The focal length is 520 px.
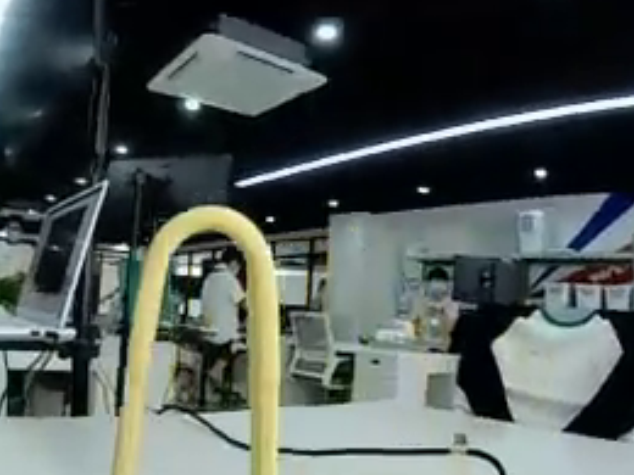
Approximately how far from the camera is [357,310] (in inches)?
232.15

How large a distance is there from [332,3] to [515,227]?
3272mm

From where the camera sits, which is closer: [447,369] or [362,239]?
[447,369]

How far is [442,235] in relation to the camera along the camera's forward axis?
5.776 metres

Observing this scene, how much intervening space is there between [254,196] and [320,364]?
265.4 cm

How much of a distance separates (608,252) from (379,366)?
280.5 centimetres

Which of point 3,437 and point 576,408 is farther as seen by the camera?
point 576,408

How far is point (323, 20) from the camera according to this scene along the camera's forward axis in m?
3.172

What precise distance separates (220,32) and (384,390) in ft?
8.094

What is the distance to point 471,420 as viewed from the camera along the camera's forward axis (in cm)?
95.8

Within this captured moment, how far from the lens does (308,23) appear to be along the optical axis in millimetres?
3211

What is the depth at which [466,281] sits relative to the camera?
12.631 feet

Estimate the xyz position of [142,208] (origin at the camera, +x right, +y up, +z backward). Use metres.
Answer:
(-0.680, 0.126, -1.944)

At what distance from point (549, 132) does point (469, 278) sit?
5.543 feet

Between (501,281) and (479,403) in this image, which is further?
(501,281)

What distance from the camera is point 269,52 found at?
3.033 m

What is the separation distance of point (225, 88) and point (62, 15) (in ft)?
4.027

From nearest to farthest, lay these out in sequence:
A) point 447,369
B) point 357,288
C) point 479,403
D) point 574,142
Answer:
1. point 479,403
2. point 447,369
3. point 574,142
4. point 357,288

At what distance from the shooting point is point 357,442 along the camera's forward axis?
691 millimetres

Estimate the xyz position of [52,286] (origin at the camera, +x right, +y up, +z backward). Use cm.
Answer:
(-43.0, -7.2, -75.7)

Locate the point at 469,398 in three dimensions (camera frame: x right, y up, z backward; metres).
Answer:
(0.359, -0.342, -1.088)

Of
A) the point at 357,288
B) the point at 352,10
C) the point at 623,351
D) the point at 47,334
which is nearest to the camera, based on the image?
the point at 47,334

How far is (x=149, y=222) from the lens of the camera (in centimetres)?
199.6
